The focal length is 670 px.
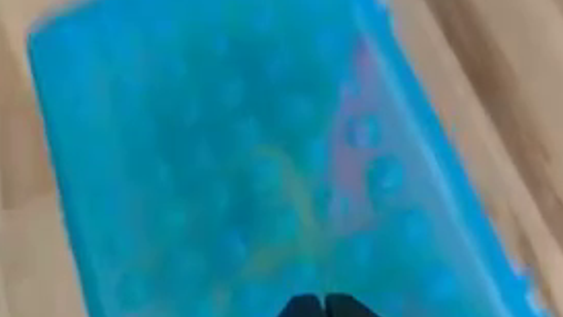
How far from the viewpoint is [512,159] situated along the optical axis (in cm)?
25.9

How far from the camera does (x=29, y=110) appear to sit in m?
0.340

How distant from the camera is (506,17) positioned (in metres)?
0.283

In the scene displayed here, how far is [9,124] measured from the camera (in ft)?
1.119

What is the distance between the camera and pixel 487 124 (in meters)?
0.267

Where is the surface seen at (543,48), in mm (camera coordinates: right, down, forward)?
(105, -44, 273)

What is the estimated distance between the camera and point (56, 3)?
1.186 ft

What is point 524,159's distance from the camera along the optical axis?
0.846ft

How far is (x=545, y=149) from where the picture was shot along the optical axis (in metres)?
0.257

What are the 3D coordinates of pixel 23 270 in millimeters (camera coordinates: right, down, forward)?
(-121, 53, 306)

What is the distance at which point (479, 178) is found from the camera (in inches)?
10.25

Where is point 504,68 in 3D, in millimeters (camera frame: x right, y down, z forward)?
(90, -36, 274)
